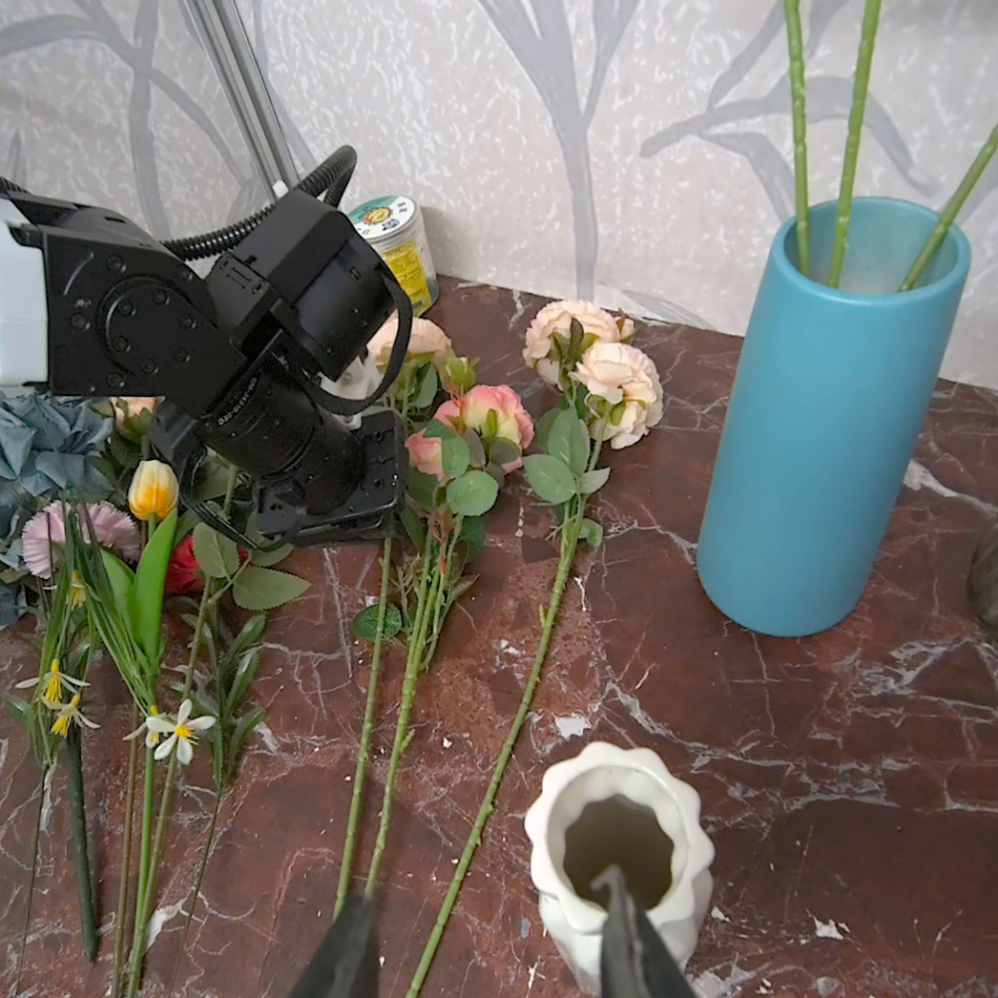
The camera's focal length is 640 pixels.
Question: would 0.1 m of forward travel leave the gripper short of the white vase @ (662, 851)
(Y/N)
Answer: N

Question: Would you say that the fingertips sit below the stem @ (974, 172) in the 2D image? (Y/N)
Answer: Y.

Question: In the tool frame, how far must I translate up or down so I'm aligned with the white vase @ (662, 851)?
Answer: It's 0.078 m down in the gripper's frame.

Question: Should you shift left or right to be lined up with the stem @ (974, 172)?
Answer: I'm going with right.

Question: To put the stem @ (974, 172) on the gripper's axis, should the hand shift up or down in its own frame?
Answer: Move the gripper up.

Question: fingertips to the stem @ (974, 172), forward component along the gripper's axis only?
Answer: Approx. 0.214 m.

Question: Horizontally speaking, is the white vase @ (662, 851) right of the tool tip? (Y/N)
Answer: Y

